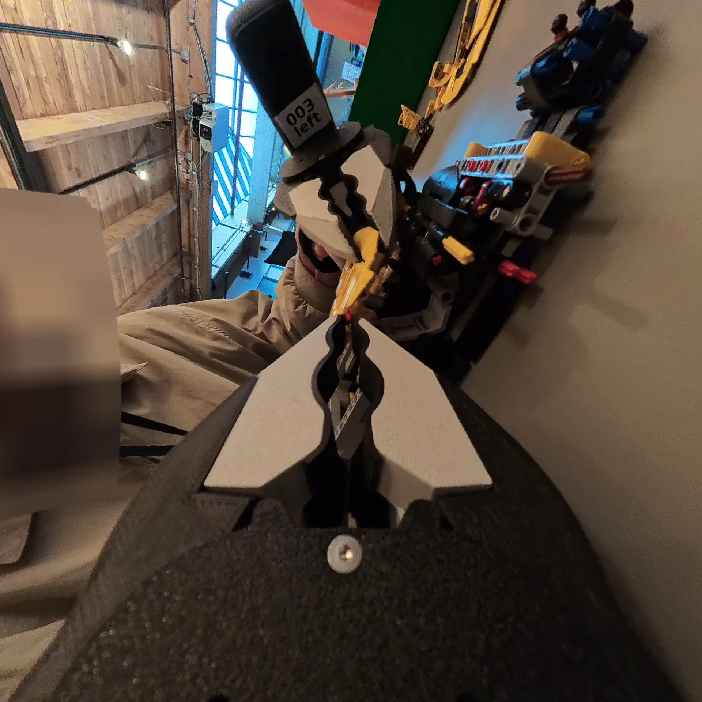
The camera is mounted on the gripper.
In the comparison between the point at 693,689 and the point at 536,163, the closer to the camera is the point at 693,689.
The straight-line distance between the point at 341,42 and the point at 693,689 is seven hundred three centimetres.
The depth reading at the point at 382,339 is eleven centimetres.
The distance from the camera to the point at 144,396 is forty centimetres.
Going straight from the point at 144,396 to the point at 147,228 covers five hundred three centimetres.
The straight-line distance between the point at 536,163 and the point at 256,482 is thirteen centimetres.
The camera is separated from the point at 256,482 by six centimetres.
